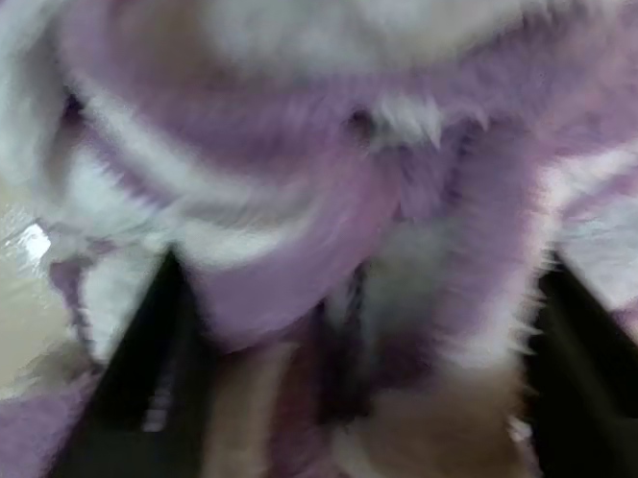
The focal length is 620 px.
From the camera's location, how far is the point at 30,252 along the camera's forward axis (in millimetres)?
148

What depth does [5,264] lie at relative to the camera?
14.9 cm

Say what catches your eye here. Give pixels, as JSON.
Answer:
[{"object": "towel", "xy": [366, 102]}]

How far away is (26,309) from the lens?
15.5 centimetres

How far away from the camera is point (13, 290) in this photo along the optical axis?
6.00 inches
